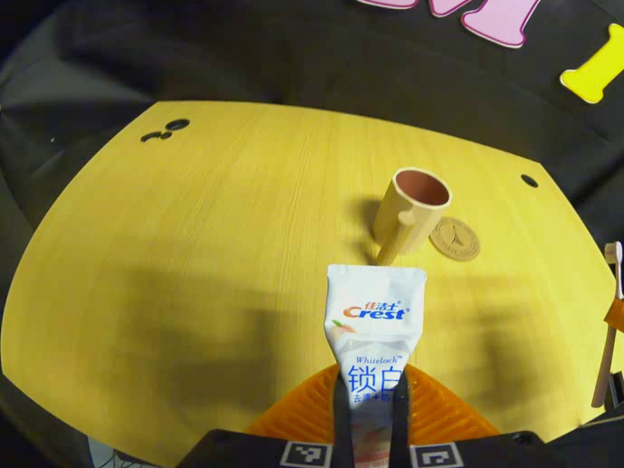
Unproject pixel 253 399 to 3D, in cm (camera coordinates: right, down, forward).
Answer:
(-6.9, 18.4, 24.3)

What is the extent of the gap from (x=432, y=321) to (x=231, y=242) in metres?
0.279

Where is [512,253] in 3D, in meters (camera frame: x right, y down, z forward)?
(0.333, 0.035, 0.402)

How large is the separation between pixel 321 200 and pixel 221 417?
355 mm

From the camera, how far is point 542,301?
0.339m

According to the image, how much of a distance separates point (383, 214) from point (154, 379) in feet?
1.173

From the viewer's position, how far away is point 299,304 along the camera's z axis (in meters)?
0.322

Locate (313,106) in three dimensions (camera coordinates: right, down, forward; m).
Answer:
(-0.009, -0.334, 0.614)

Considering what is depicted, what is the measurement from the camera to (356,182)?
0.476 metres

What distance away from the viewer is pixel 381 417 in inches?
4.12

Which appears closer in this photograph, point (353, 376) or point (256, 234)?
point (353, 376)

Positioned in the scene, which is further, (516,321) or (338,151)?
(338,151)

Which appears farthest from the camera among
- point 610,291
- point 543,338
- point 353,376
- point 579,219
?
point 579,219

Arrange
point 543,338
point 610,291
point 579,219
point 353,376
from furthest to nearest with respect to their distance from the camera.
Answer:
point 579,219
point 610,291
point 543,338
point 353,376

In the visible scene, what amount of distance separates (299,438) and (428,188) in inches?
14.19

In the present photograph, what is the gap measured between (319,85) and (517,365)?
682 mm

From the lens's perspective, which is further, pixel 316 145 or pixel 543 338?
pixel 316 145

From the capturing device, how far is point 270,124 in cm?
57.8

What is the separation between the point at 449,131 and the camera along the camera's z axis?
2.025ft

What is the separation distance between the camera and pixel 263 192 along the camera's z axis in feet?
1.438

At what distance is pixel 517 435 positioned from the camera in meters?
0.050

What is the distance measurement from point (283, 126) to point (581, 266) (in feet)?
2.348

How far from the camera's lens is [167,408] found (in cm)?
22.2
